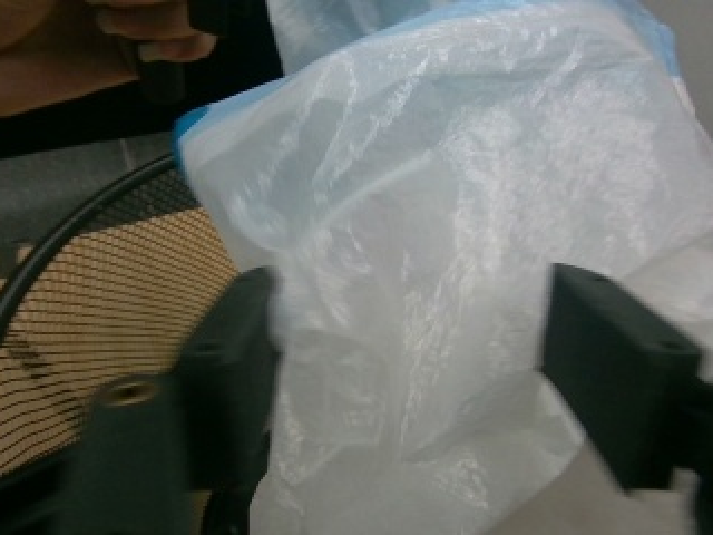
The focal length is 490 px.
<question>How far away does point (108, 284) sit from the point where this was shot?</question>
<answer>Estimated at 0.495m.</answer>
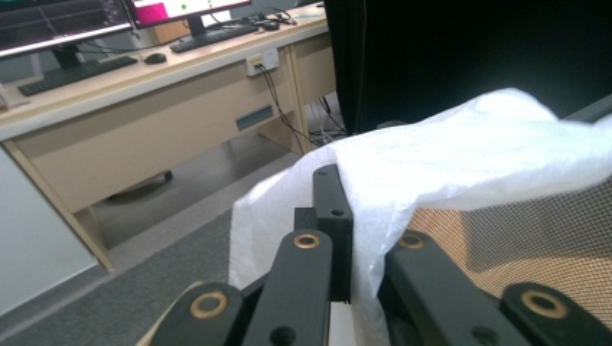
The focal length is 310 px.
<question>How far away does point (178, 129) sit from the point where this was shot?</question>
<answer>Estimated at 1.367m.</answer>
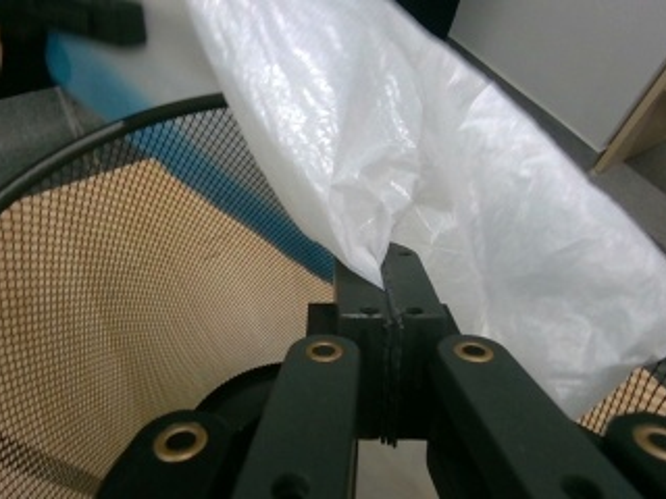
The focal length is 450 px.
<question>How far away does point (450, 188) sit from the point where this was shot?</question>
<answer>Estimated at 0.125m.</answer>
